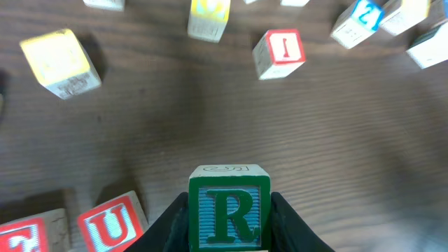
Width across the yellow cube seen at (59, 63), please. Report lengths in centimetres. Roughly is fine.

~3 centimetres

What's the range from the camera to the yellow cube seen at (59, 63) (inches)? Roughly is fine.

~5 inches

